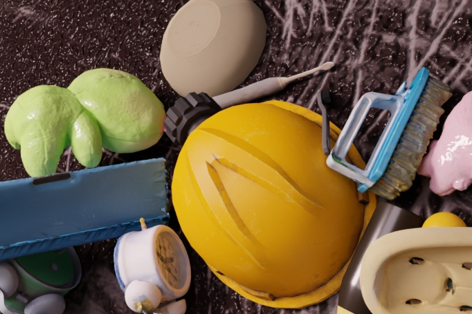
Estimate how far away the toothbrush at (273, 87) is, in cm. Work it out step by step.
Edges: (217, 104), (334, 64)
Physical size parallel to the image plane ≈ 14.5 cm
Apparent size = √((334 − 217)² + (104 − 64)²) = 124 px
Focal length ≈ 640 px
Depth = focal length × physical size / apparent size = 640 × 14.5 / 124 = 74.8 cm
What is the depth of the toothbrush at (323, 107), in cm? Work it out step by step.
Edges: (322, 90), (329, 154)
Physical size parallel to the image plane ≈ 6.3 cm
Apparent size = √((329 − 322)² + (154 − 90)²) = 64 px
Depth = focal length × physical size / apparent size = 640 × 6.3 / 64 = 63.0 cm
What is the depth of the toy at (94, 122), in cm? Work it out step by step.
Edges: (9, 143), (158, 98)
Physical size parallel to the image plane ≈ 19.2 cm
Apparent size = √((158 − 9)² + (143 − 98)²) = 156 px
Depth = focal length × physical size / apparent size = 640 × 19.2 / 156 = 78.8 cm
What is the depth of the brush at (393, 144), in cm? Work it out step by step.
Edges: (427, 67), (359, 191)
Physical size parallel to the image plane ≈ 13.2 cm
Apparent size = √((427 − 359)² + (191 − 67)²) = 141 px
Depth = focal length × physical size / apparent size = 640 × 13.2 / 141 = 59.9 cm
